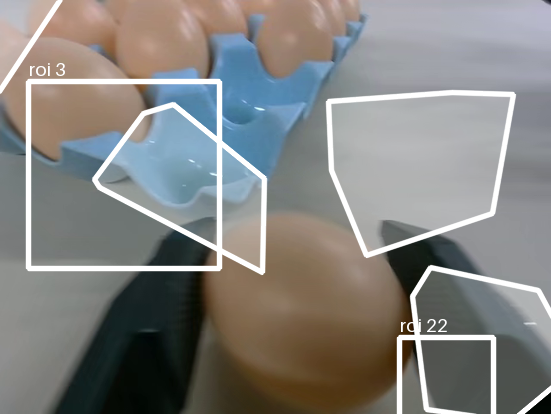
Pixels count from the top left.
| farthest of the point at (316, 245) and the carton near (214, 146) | carton near (214, 146) |
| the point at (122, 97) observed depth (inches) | 5 |
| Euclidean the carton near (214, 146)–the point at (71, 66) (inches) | 2 |
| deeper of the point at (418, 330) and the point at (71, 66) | point at (71, 66) |
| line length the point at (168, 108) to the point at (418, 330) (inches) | 4 |
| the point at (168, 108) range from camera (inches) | 5 |
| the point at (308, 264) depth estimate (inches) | 3 |
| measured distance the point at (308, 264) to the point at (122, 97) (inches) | 4 |
